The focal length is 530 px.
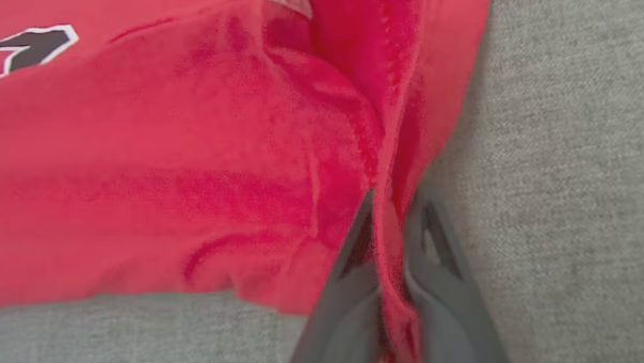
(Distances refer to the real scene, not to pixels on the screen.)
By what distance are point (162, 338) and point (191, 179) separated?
4.0 cm

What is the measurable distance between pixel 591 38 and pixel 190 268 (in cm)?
11.6

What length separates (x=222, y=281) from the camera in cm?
13.6

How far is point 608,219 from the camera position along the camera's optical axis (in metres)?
0.100

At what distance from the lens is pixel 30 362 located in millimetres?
151

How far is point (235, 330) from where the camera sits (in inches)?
5.03

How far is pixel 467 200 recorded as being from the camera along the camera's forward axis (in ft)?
0.377

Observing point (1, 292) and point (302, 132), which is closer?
point (302, 132)

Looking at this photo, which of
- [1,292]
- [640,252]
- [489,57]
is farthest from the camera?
[1,292]

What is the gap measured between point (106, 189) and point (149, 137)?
0.064 ft

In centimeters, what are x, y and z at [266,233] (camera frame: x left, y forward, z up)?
(1.3, 13.3, -1.3)

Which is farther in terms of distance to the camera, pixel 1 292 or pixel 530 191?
pixel 1 292

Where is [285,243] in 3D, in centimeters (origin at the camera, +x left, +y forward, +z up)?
(0.8, 13.0, -1.5)

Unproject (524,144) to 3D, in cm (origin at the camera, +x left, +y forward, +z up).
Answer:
(-4.7, 11.5, 0.9)

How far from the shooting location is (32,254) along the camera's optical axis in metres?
0.166

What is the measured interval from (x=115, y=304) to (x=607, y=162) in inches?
5.05

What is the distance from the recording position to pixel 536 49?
12.4 centimetres

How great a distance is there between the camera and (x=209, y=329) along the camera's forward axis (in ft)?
0.428

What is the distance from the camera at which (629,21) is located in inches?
4.56

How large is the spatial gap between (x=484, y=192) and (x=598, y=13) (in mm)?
56

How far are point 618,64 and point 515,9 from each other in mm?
33

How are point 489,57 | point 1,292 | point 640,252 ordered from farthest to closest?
point 1,292
point 489,57
point 640,252
